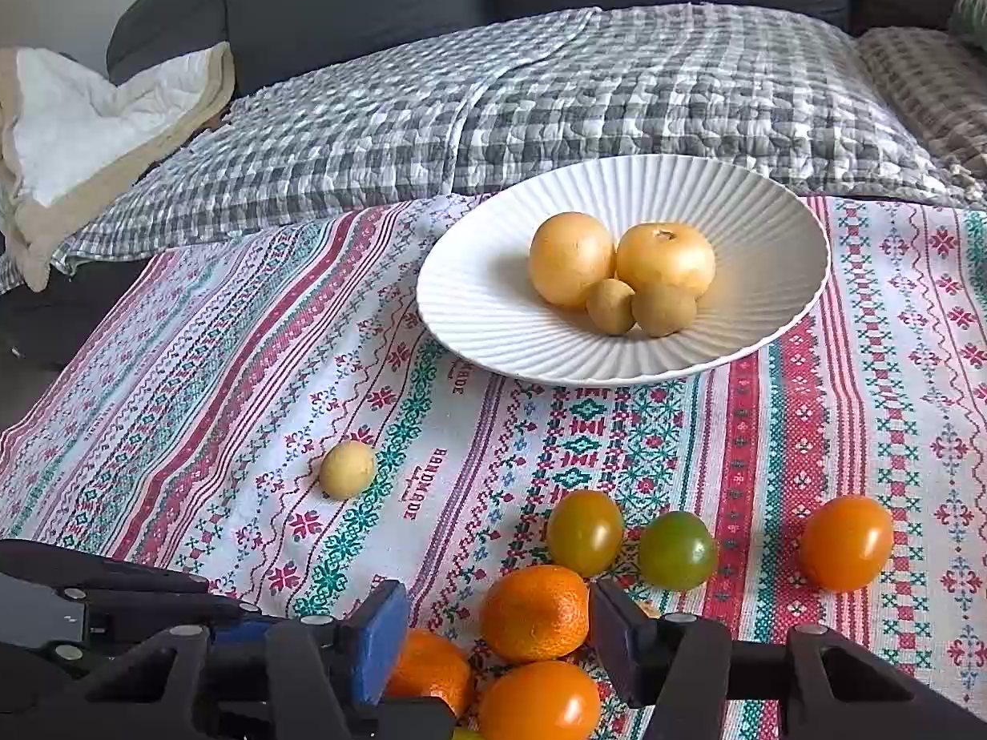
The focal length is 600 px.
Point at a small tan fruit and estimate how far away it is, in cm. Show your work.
Position in the image: (348, 468)
Endpoints: (323, 492), (372, 448)
Size in pixels = sqrt((372 - 323)^2 + (492 - 448)^2) = 66 px
Real size: about 3.2 cm
Distance from the camera = focal length * real size / size in pixels = 600 * 3.2 / 66 = 29.1 cm
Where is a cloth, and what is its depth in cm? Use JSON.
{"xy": [900, 408], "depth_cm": 20.9}
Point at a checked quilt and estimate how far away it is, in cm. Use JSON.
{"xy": [541, 95], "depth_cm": 42.1}
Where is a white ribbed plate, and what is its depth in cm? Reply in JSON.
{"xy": [467, 303], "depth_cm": 30.0}
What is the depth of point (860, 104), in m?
0.325
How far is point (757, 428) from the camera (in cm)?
23.0
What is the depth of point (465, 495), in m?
0.259
